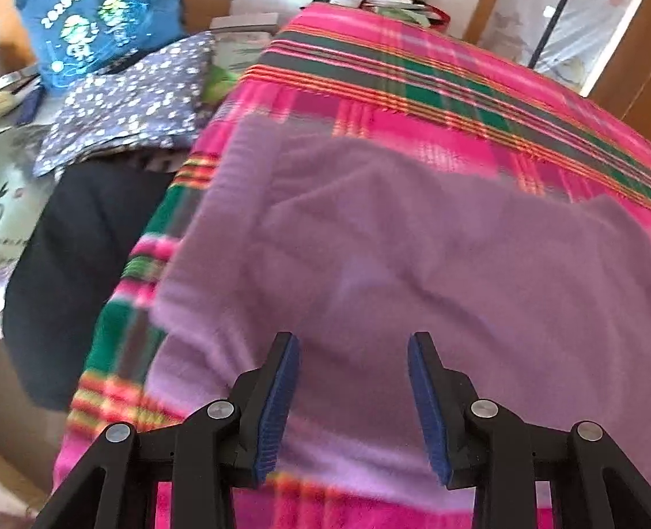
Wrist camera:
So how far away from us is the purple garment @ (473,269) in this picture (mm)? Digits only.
175
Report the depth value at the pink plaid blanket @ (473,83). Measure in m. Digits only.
0.355
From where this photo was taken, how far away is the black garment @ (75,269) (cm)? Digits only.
24.4
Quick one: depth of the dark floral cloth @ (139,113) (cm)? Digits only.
30.2
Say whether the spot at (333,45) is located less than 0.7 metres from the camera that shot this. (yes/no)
Yes
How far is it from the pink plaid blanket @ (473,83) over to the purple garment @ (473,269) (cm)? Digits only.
29.7
